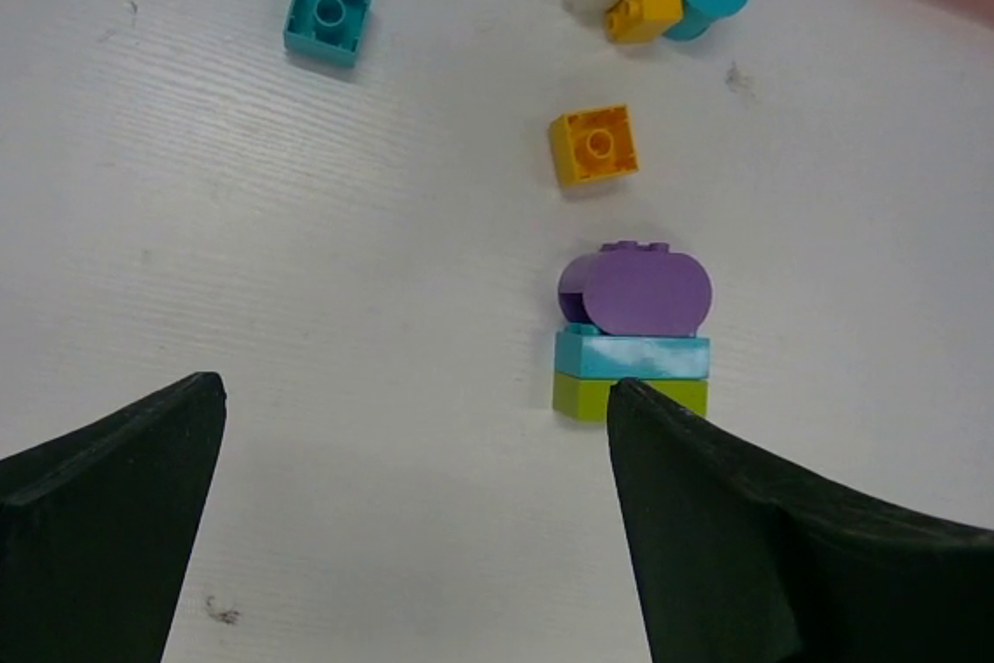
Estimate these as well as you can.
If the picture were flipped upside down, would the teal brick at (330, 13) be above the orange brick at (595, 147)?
no

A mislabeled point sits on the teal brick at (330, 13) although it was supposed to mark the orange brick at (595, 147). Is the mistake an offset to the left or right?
left

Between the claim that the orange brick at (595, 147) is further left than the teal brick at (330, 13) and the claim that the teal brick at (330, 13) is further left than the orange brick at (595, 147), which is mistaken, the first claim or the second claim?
the first claim

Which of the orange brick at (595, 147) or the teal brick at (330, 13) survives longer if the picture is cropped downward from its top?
the orange brick

